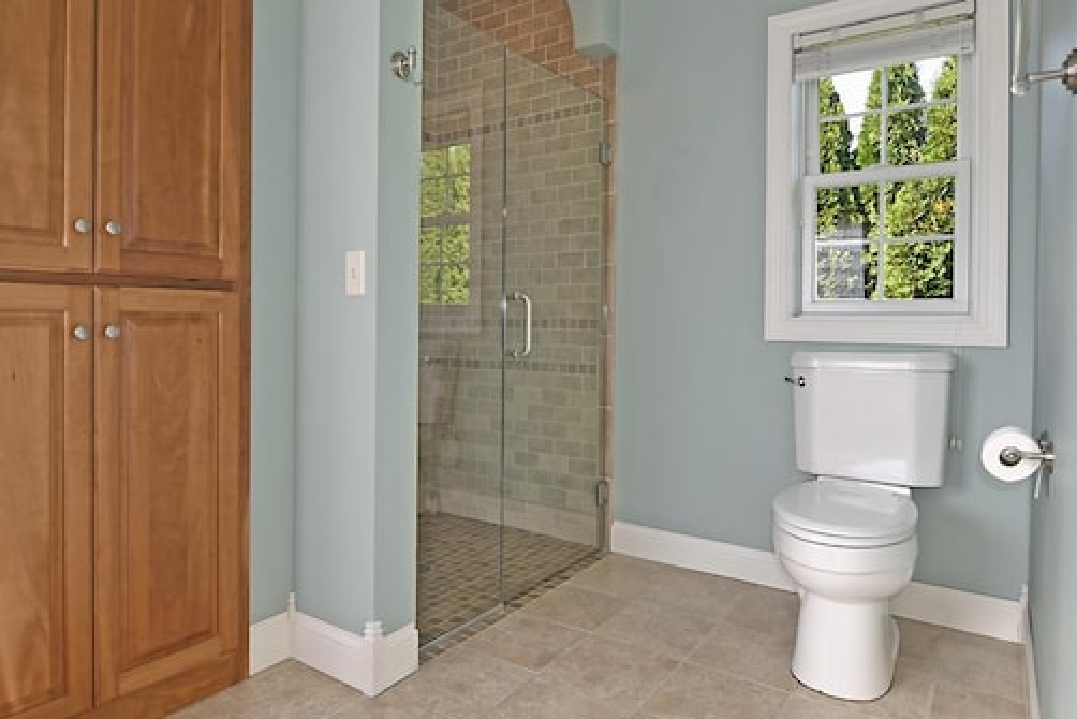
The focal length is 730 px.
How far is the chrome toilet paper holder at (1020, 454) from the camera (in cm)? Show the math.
Endpoints: (1000, 463), (1052, 443)
Real size ≈ 10.1 cm
Apparent size = √((1052 − 1000)² + (463 − 443)²) = 56 px
Depth = focal length × real size ÷ apparent size = 730 × 10.1 ÷ 56 = 131.7 cm
